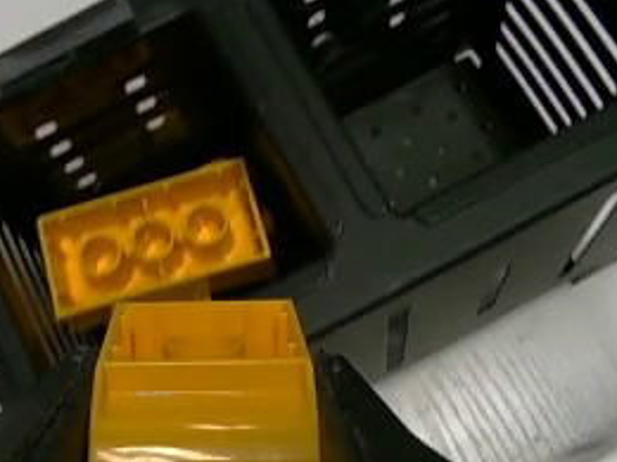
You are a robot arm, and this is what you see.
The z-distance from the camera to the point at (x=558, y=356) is 13 inches.
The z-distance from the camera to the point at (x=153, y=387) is 5 inches.
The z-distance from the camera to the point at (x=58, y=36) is 9 inches.
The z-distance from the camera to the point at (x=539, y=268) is 11 inches.
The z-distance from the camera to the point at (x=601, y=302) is 13 inches.
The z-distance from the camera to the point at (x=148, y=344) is 6 inches.
